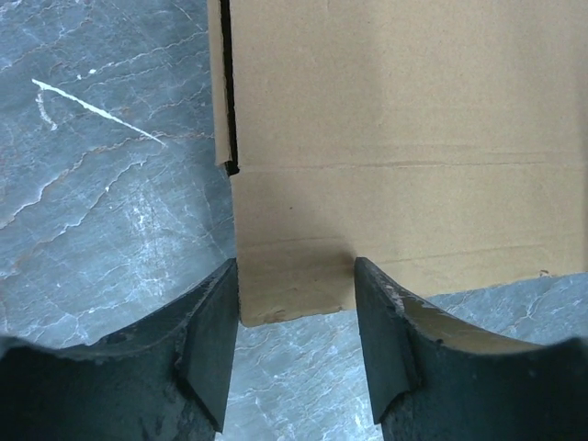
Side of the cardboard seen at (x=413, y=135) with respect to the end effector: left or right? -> right
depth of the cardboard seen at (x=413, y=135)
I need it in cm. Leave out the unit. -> 15.6
